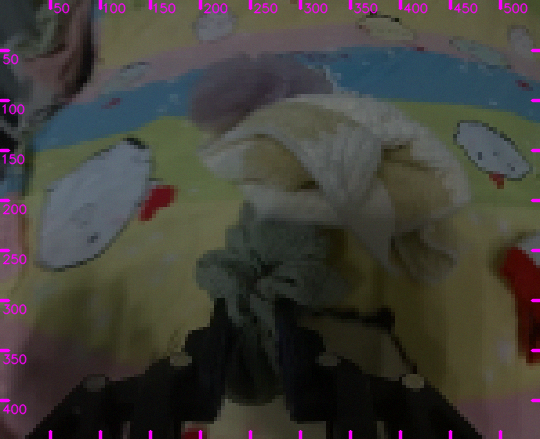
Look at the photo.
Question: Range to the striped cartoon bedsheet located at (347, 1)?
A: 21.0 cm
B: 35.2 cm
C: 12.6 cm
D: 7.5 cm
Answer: B

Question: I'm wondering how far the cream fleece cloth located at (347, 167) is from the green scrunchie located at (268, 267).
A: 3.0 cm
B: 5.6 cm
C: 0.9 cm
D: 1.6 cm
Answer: B

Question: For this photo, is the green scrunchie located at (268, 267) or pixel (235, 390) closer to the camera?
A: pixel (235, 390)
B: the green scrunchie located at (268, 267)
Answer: A

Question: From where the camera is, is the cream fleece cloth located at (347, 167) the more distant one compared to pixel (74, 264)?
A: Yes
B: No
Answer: B

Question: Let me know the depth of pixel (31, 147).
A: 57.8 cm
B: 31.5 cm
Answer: B

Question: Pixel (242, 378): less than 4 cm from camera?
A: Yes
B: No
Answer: B

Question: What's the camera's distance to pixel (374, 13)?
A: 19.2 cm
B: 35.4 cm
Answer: B

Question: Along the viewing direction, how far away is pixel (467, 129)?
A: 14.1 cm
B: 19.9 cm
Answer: B

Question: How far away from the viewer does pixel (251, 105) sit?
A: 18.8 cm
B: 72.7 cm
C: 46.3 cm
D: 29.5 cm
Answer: A

